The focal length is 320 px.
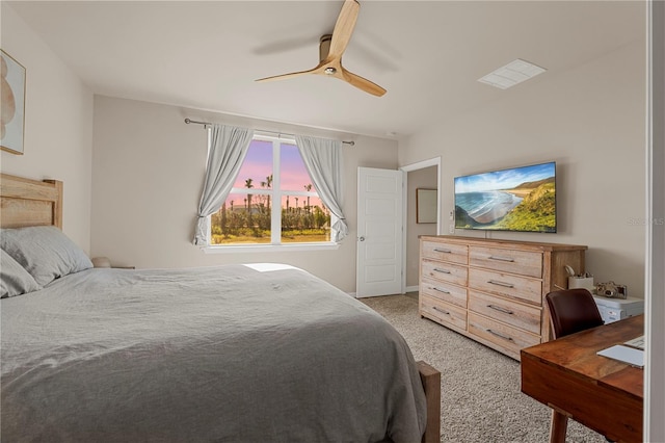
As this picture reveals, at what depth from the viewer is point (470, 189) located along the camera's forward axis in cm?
381

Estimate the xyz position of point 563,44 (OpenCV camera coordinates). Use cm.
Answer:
(182, -139, 249)

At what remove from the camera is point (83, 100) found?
332cm

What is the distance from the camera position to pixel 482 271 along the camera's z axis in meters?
3.12

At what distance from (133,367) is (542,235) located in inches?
137

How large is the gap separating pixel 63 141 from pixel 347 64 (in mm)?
2703

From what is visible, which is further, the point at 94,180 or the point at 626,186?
the point at 94,180

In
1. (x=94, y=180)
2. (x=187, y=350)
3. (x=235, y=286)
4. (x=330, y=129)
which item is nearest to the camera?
(x=187, y=350)

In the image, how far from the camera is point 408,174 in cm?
550

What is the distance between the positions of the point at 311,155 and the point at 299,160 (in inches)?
9.8

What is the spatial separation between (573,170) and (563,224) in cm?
50

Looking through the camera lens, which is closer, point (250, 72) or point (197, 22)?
point (197, 22)

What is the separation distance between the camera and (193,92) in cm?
346

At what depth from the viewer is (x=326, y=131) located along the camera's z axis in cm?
482

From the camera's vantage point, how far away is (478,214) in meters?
3.70

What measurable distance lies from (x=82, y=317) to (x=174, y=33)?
2.13 meters

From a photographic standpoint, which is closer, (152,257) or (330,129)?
(152,257)

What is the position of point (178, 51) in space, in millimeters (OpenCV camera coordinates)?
(-1288, -1418, 2637)

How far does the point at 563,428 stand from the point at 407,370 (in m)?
0.83

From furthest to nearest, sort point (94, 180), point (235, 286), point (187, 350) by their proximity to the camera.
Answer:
1. point (94, 180)
2. point (235, 286)
3. point (187, 350)

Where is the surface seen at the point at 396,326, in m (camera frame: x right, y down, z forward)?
(0.74, 1.21, 3.65)

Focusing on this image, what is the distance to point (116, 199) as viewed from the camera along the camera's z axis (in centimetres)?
366

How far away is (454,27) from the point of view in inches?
90.4
